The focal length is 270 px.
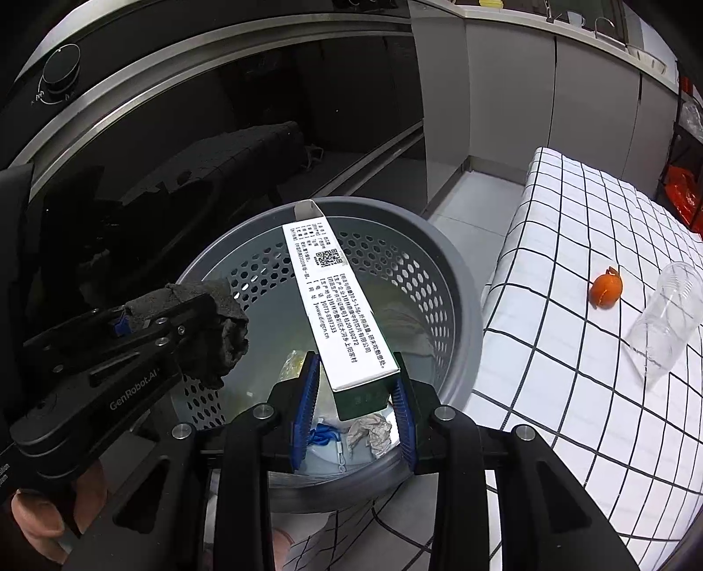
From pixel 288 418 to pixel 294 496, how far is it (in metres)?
0.070

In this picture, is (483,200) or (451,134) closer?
(451,134)

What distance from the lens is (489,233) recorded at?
828 millimetres

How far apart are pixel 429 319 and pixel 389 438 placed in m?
0.177

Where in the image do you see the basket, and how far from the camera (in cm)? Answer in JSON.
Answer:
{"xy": [466, 308], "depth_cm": 15.4}

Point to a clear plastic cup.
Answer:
(664,316)

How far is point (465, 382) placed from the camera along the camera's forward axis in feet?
0.428

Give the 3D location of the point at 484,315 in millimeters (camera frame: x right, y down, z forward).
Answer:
(99, 11, 187)

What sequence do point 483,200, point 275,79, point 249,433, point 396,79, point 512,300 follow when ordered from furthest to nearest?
point 483,200 > point 396,79 > point 275,79 > point 512,300 > point 249,433

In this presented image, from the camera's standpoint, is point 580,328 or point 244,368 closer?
point 580,328

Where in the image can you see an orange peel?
(606, 290)

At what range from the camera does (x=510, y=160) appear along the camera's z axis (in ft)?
2.991

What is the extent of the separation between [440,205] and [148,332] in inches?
40.47

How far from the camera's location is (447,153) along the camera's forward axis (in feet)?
2.626

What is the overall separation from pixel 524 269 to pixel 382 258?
13.9 cm

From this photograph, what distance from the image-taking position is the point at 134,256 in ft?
0.742

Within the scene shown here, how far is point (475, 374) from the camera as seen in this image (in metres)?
0.136

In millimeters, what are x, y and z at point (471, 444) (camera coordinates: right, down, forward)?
(32, 39, 61)

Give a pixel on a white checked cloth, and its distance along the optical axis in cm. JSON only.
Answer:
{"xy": [571, 352], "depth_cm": 14.3}

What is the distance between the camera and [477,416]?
13.6 cm

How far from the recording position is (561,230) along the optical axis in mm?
212
